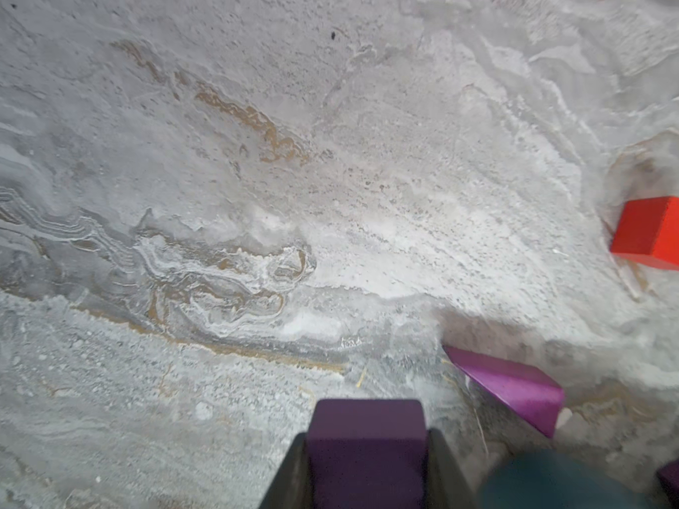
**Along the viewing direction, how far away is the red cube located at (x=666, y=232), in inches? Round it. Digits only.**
6

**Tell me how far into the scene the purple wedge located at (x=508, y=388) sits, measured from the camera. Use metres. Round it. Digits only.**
0.16

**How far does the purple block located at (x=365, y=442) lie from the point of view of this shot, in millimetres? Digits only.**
80

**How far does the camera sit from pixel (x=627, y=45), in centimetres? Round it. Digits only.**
17

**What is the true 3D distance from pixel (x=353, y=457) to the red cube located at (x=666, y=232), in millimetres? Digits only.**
176

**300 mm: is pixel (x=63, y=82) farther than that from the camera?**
no

